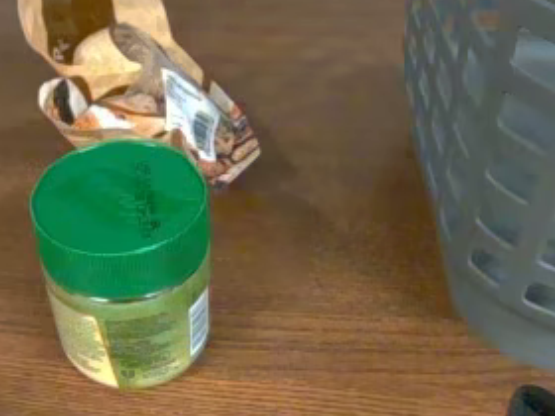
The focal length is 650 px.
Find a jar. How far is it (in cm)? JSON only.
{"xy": [121, 268], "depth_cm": 21.9}
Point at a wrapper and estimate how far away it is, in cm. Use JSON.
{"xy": [133, 70], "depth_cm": 38.3}
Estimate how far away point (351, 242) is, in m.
0.332
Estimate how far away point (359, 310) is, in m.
0.300
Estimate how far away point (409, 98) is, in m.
0.429
